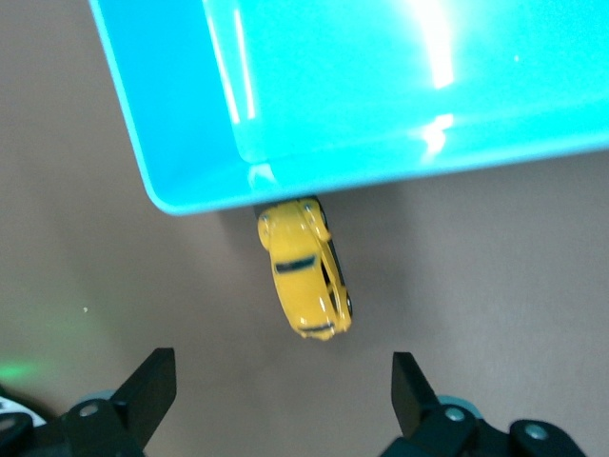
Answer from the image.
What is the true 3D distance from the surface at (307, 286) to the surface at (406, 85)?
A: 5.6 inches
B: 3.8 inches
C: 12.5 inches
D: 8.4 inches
A

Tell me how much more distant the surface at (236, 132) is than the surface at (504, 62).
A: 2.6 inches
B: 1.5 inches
B

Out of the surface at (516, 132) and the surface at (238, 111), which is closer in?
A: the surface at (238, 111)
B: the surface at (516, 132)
B

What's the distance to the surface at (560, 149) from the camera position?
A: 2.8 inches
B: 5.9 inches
B

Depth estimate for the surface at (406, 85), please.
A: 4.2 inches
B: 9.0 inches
B

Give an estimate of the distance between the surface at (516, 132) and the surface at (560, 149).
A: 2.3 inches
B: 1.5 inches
B

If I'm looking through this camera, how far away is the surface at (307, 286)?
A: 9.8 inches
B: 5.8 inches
A

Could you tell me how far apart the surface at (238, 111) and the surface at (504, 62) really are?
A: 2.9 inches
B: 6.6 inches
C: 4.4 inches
B

